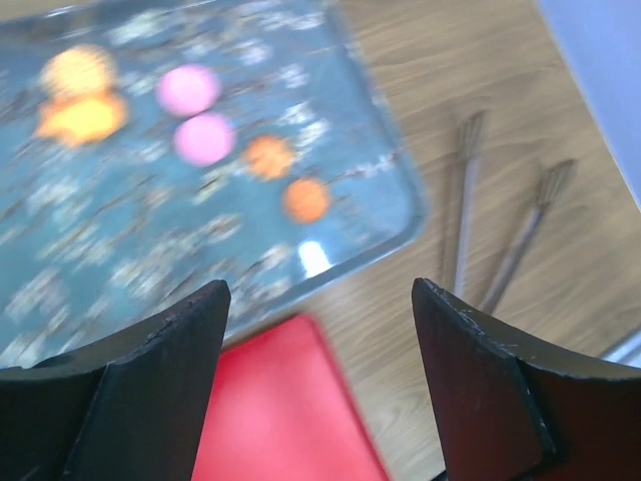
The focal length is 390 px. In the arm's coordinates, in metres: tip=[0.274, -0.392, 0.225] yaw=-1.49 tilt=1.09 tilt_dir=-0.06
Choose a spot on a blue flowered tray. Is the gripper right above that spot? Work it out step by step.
Blue flowered tray: pixel (114, 227)
Going straight down, the gripper lands at: (262, 305)
Error right in the image ≈ -0.124 m
Error up in the image ≈ 0.063 m
Image right, in the arm's axes = (cos(yaw), sin(yaw)) = (cos(-1.49), sin(-1.49)) = (0.081, -0.997)
Image up, in the arm's axes = (-sin(yaw), cos(yaw)) = (0.997, 0.081)
Move = error right · image right + error up · image up = -0.124 · (0.081, -0.997) + 0.063 · (0.997, 0.081) = (0.053, 0.129) m
New position = tip + move = (0.274, -0.392) + (0.053, 0.129) = (0.327, -0.263) m
Length of the move = √(0.053² + 0.129²) = 0.139 m
Lined up (within 0.02 m)? 0.139 ≥ 0.02, so no
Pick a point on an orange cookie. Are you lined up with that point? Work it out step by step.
Orange cookie: pixel (305, 199)
Going straight down, the gripper lands at: (262, 305)
Error right in the image ≈ 0.036 m
Error up in the image ≈ 0.095 m
Image right, in the arm's axes = (cos(yaw), sin(yaw)) = (cos(-1.49), sin(-1.49)) = (0.081, -0.997)
Image up, in the arm's axes = (-sin(yaw), cos(yaw)) = (0.997, 0.081)
Move = error right · image right + error up · image up = 0.036 · (0.081, -0.997) + 0.095 · (0.997, 0.081) = (0.098, -0.028) m
New position = tip + move = (0.274, -0.392) + (0.098, -0.028) = (0.372, -0.420) m
Length of the move = √(0.098² + (-0.028)²) = 0.102 m
Lined up (within 0.02 m)? 0.102 ≥ 0.02, so no
